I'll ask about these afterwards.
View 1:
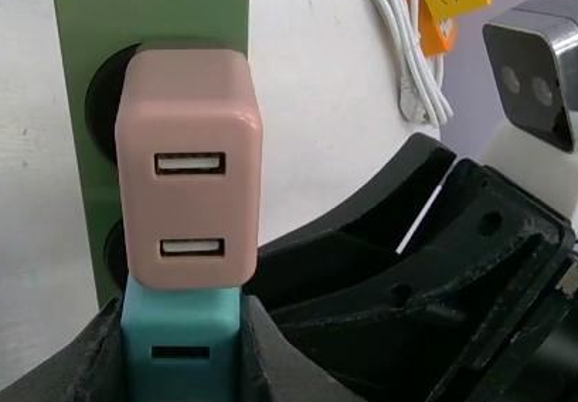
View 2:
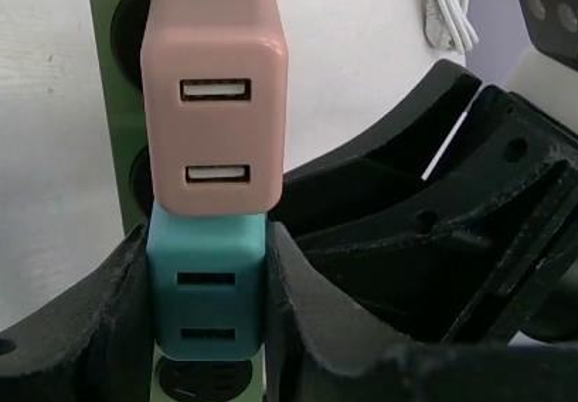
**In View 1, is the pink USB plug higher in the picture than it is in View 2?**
no

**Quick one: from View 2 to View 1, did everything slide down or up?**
down

